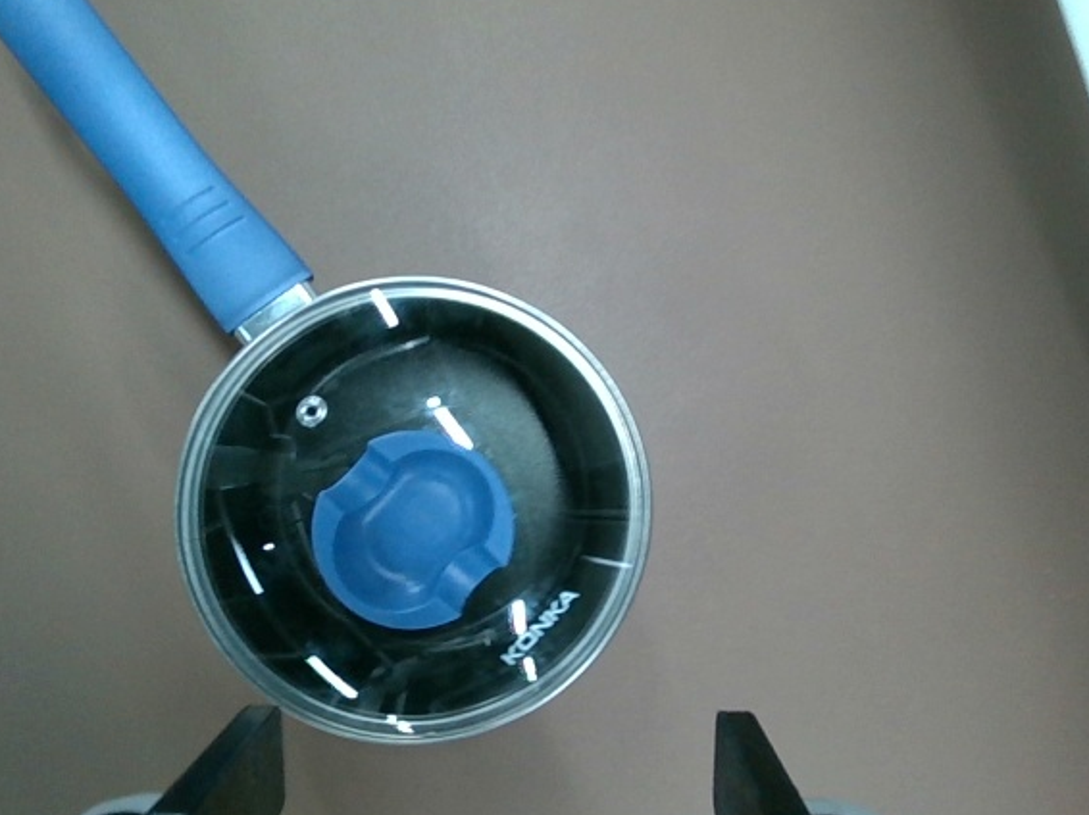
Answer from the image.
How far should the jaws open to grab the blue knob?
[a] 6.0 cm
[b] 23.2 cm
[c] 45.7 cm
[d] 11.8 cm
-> a
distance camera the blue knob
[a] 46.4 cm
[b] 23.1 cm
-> b
